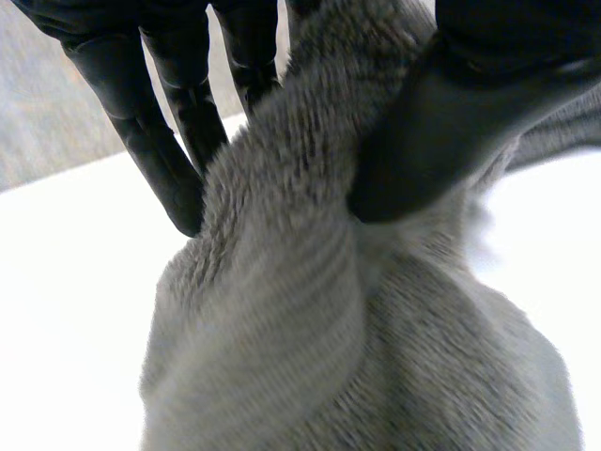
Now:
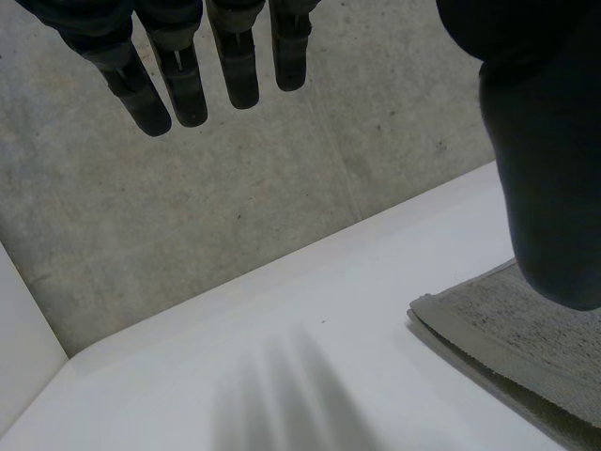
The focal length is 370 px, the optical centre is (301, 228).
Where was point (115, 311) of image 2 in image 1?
[13, 166]
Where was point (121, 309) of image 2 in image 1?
[20, 165]
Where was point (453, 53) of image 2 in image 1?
out of view
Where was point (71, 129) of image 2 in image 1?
out of view
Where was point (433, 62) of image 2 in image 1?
out of view
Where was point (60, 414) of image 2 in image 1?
out of view
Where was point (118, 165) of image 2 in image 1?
out of view
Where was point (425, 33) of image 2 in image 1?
out of view
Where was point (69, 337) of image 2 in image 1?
out of view
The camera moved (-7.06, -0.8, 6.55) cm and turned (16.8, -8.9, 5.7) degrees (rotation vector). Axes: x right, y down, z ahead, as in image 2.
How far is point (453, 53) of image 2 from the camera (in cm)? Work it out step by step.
Same point in image 1: out of view, so can't triangulate
Depth by eye ≈ 71.5 cm
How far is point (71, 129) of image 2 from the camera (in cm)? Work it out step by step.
Same point in image 1: out of view, so can't triangulate
Depth by eye ≈ 58.6 cm
